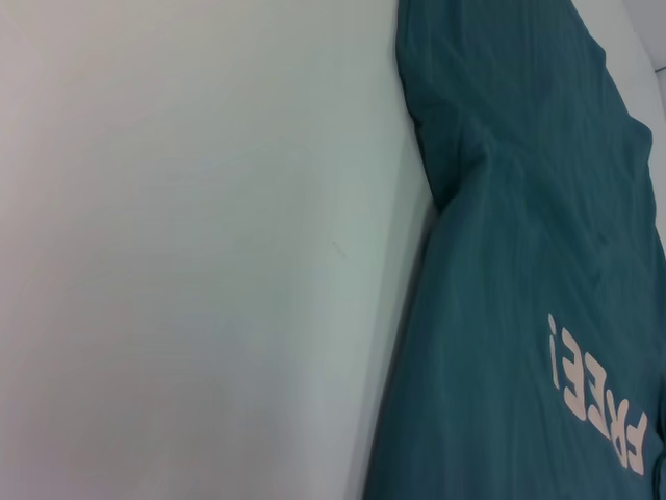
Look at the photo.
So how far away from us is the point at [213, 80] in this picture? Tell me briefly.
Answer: Approximately 8.1 inches.
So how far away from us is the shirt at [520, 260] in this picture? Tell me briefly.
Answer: Approximately 14.4 inches.
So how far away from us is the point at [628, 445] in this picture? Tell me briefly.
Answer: Approximately 17.9 inches.
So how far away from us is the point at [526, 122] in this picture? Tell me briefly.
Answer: Approximately 17.9 inches.
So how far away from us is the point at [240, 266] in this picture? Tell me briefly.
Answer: Approximately 7.6 inches.
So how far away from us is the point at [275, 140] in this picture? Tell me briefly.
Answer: Approximately 8.8 inches.
